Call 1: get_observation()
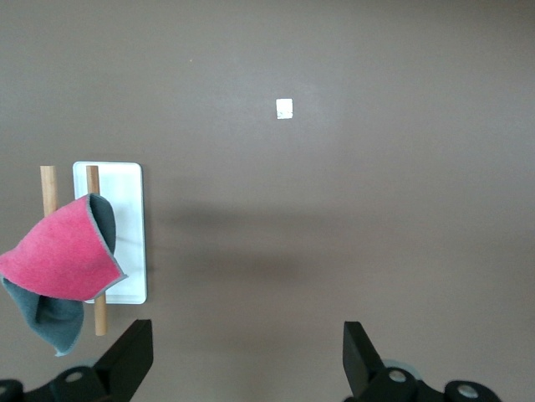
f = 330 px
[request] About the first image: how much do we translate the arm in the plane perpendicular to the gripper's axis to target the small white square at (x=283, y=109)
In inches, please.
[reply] right: 1.2 in, then up: 7.2 in
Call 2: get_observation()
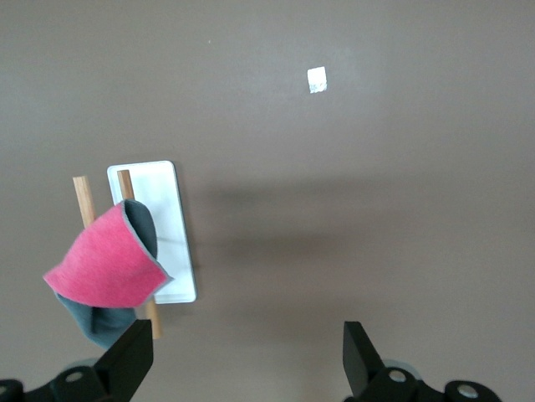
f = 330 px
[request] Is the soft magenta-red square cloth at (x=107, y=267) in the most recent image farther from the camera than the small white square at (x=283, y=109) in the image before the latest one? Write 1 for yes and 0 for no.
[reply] 0
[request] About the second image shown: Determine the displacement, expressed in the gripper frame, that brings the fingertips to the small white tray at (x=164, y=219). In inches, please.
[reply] left: 6.2 in, then up: 0.3 in, then forward: 13.8 in
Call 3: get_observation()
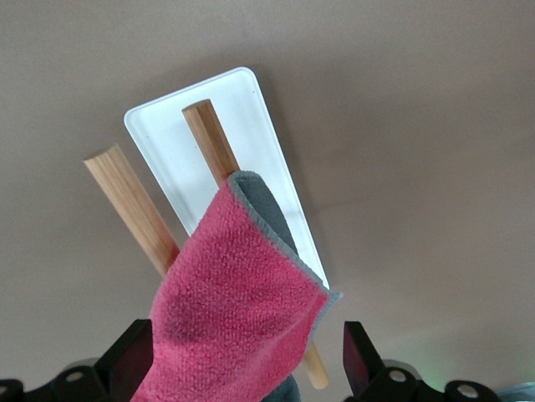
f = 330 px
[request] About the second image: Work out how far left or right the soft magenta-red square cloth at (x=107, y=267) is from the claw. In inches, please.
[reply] left: 7.1 in
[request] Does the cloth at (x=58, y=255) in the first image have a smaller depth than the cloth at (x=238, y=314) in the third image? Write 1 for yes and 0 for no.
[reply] 0
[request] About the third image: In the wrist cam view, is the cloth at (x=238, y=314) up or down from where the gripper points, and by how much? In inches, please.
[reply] up: 0.4 in
